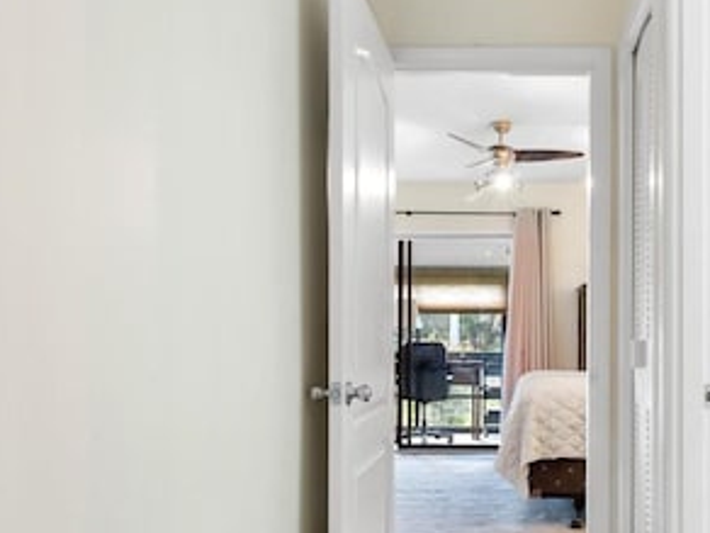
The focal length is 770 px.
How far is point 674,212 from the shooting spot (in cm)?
179

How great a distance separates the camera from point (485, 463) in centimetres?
626

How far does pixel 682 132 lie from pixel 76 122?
1368 millimetres

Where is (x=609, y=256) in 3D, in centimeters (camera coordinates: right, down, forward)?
(92, -4, 267)

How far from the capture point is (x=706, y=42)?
5.93 feet

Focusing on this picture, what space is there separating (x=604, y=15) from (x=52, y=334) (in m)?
2.43

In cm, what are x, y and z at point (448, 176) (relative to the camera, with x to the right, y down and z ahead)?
(86, -79, 688)

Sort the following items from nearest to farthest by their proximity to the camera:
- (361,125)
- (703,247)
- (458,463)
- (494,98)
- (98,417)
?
(98,417) < (703,247) < (361,125) < (494,98) < (458,463)

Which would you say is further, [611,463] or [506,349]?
[506,349]

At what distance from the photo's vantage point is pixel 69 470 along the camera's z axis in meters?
1.01

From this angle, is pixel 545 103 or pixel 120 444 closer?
pixel 120 444

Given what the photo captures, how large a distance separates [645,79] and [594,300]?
801 mm

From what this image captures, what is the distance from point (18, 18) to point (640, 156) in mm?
1950

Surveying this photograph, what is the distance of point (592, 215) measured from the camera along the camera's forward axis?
2.74 m

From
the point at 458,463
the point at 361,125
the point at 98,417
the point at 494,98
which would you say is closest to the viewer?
the point at 98,417

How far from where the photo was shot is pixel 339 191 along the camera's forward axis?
2009 millimetres

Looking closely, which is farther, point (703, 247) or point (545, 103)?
point (545, 103)

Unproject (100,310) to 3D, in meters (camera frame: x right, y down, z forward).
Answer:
(-0.33, 0.06, 1.10)

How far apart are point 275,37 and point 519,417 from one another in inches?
122

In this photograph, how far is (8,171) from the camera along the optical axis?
0.92 m

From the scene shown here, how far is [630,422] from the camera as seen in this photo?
8.05ft

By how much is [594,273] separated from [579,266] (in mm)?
4406

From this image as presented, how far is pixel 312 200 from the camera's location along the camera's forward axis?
7.36ft
